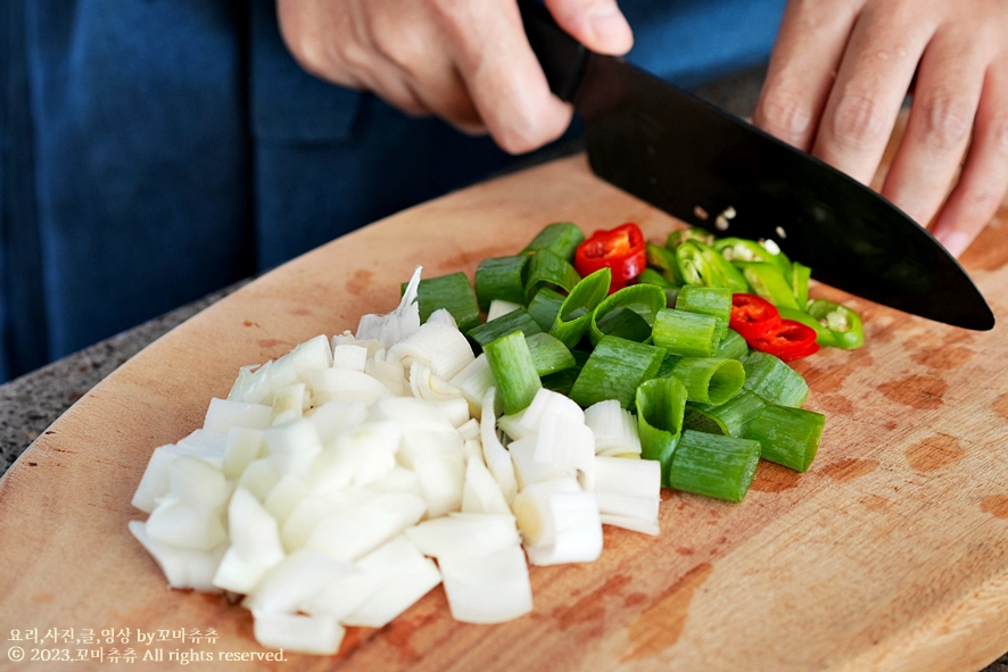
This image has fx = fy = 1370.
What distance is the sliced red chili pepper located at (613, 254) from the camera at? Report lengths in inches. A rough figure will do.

Approximately 18 in.

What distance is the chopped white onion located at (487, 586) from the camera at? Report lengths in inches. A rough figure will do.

Approximately 13 in.

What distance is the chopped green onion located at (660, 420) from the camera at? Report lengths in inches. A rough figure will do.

Approximately 15 in.

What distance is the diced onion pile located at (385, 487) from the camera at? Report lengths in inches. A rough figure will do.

Approximately 14 in.

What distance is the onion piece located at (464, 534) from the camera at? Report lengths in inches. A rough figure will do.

Approximately 13 in.

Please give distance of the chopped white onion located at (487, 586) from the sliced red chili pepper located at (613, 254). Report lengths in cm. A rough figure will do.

Looks like 15 cm.

